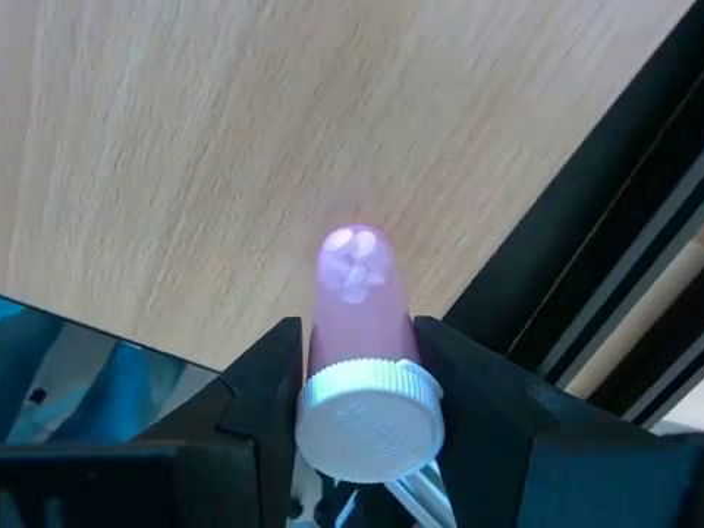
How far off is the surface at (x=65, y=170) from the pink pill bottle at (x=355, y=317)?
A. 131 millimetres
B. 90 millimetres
B
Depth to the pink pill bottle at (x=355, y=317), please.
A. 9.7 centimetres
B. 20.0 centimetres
A
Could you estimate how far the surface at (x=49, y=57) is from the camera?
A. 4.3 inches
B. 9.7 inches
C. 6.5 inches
A
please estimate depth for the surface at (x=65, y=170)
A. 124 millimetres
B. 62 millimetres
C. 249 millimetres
A
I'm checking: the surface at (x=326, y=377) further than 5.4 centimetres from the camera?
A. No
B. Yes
B
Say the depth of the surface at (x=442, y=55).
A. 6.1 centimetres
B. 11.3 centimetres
B
